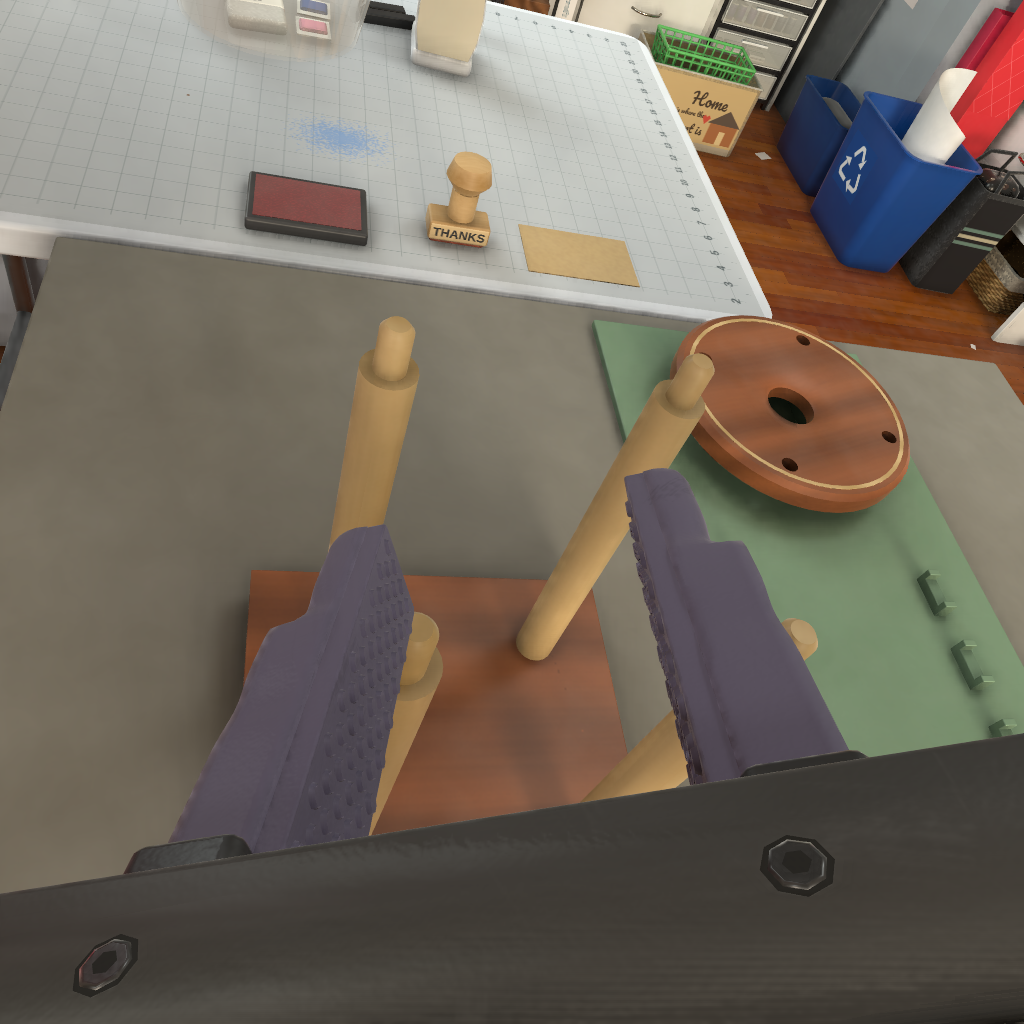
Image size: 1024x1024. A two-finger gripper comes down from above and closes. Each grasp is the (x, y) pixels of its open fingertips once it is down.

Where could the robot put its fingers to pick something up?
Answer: [[425, 189], [504, 198]]

